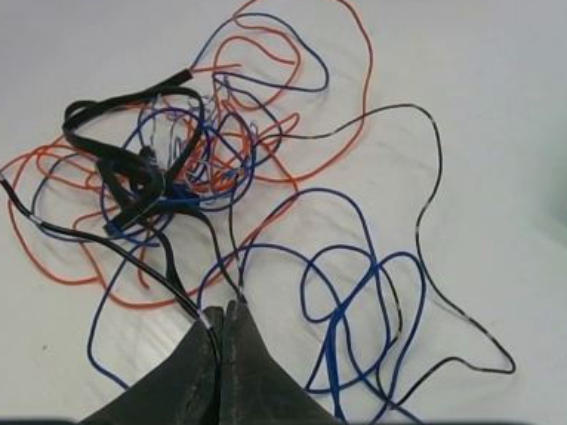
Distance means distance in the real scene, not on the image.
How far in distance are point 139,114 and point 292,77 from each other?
0.326ft

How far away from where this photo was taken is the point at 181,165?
30.6cm

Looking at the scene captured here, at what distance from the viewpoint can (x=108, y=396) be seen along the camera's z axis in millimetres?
258

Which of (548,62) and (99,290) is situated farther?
(548,62)

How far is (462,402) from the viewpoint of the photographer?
0.244m

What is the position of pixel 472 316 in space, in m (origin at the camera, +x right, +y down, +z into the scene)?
(0.086, 0.047, 0.268)

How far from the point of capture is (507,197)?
0.306 m

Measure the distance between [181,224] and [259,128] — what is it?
7.9cm

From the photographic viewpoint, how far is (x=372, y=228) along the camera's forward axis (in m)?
0.302

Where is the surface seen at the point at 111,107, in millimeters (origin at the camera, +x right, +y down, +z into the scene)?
(-110, -67, 373)

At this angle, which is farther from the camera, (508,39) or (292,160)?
(508,39)

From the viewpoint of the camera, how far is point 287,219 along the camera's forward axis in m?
0.310

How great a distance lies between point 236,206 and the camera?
0.317 meters

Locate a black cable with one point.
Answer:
[141,265]

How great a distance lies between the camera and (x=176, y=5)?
43.7 centimetres

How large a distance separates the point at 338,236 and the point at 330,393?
0.082 metres

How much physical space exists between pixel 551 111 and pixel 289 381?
11.77 inches

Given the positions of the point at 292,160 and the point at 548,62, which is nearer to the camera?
the point at 292,160
